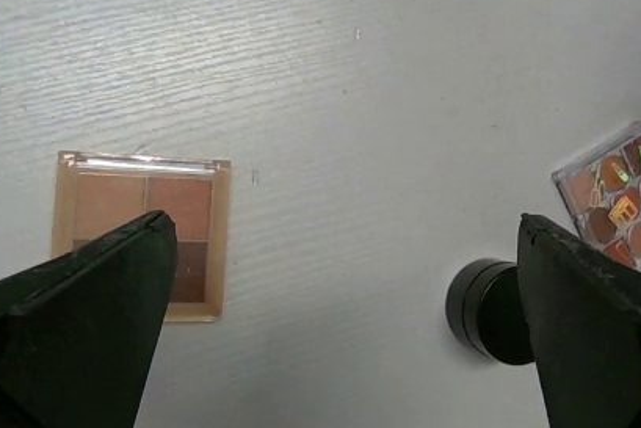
From the hand's current position, the brown square eyeshadow palette seen at x=135, y=196 is to the left.
The gripper's remaining advance to be level with the brown square eyeshadow palette seen at x=135, y=196 is 66 mm.
